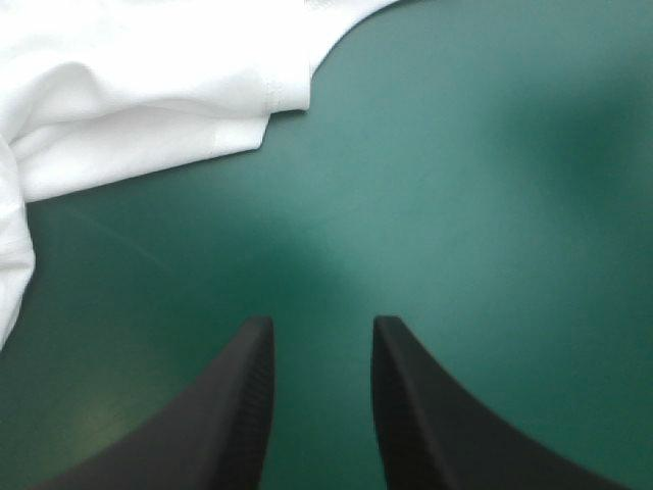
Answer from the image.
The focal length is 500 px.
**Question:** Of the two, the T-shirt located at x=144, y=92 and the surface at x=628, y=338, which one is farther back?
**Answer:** I'd go with the surface at x=628, y=338.

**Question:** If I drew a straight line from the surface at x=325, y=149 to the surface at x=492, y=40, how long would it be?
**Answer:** The distance is about 10.3 centimetres.

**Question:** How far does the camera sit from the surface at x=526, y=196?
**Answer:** 26.2 centimetres or so.

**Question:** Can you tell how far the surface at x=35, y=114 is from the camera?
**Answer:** Somewhere near 22.7 centimetres.

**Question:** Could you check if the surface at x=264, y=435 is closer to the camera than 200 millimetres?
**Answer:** Yep

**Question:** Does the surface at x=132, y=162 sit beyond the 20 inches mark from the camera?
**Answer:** Nope

